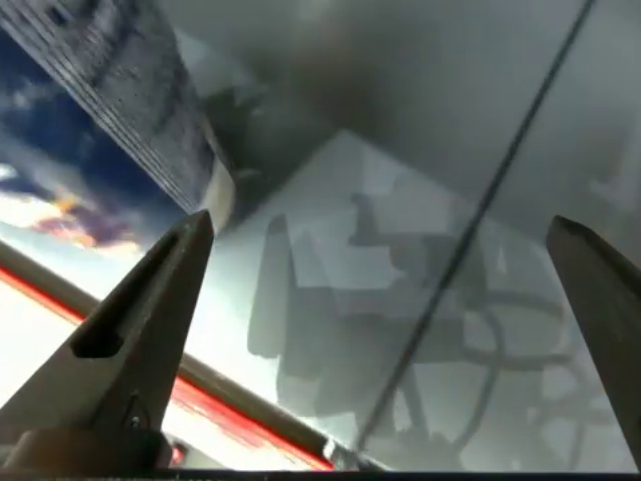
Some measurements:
> Okay, point (x=160, y=302) versus point (x=428, y=173): which one's closer to the camera?
point (x=160, y=302)
> Looking at this photo, what's the depth of point (x=426, y=282)?
0.205 m
> i need the depth for point (x=329, y=386)
0.193 m
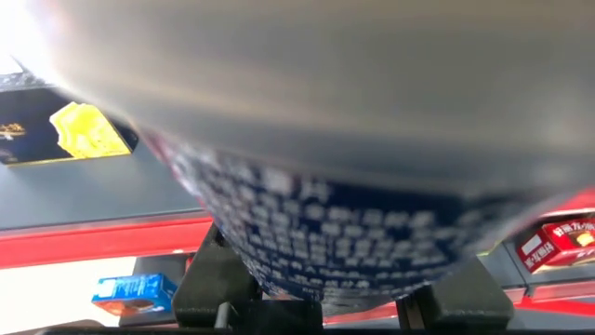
> Okay, point (x=149, y=170) versus point (x=109, y=286): which one's closer to the camera?
point (x=149, y=170)
> Looking at this photo, what's the depth of point (x=148, y=286)?
0.592 m
> i need the depth for point (x=59, y=188)
0.356 m
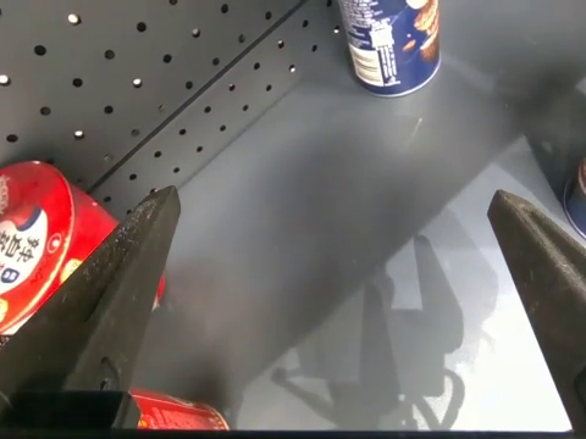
> Looking at this photo, what's the depth of point (x=563, y=194)?
0.233 m
> i need the depth for point (x=559, y=245)
0.097 m
